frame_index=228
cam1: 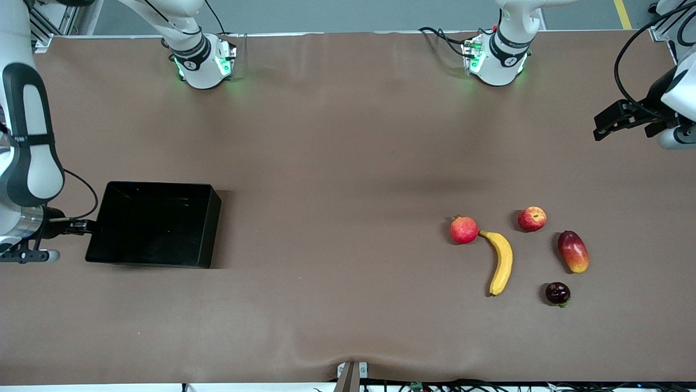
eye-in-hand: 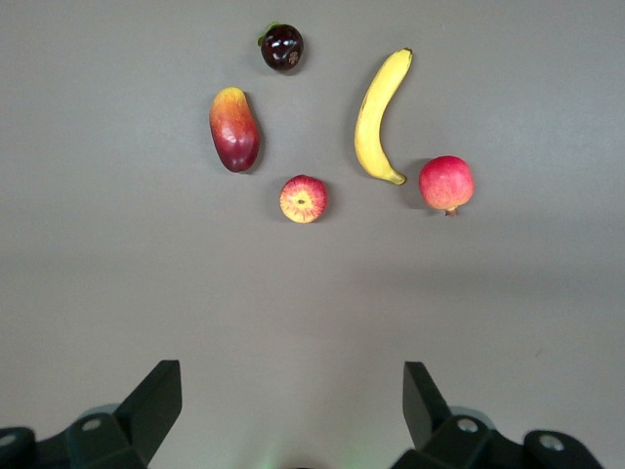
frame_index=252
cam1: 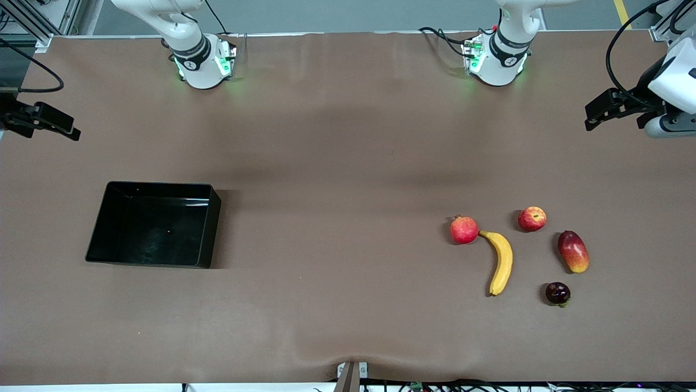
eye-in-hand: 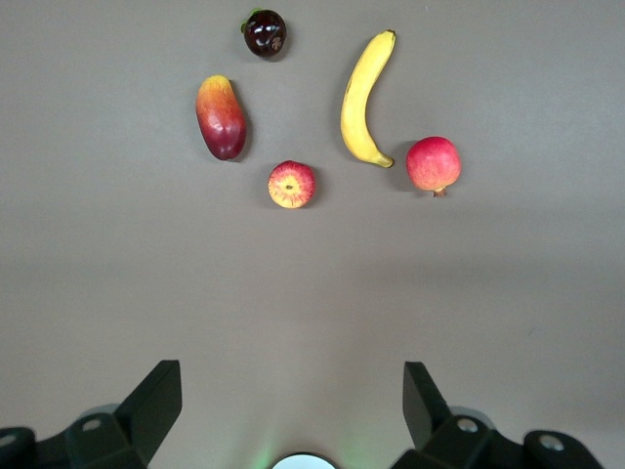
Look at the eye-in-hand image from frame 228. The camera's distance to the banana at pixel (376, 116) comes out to 54.3 cm.
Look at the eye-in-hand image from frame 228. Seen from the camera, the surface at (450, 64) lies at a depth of 55.5 cm.
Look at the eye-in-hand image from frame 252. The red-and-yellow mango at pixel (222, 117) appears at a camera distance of 54.0 cm.
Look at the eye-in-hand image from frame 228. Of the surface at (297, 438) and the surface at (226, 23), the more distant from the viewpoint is the surface at (297, 438).
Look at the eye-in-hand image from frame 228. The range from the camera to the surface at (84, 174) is 62.0 cm.
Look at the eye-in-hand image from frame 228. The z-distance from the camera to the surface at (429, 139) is 57.8 cm.
